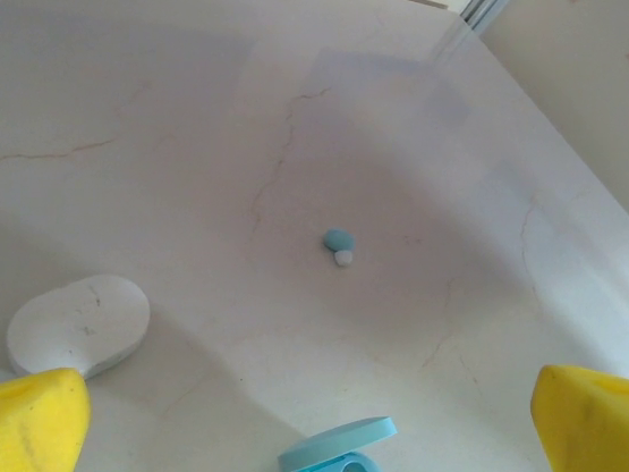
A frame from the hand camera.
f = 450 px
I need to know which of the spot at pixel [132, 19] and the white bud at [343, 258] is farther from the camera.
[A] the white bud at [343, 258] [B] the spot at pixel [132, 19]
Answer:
B
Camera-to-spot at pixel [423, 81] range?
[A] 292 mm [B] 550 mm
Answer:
B
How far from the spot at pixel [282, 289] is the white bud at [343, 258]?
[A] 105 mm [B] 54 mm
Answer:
B
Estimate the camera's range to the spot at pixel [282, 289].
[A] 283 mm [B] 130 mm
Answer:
A
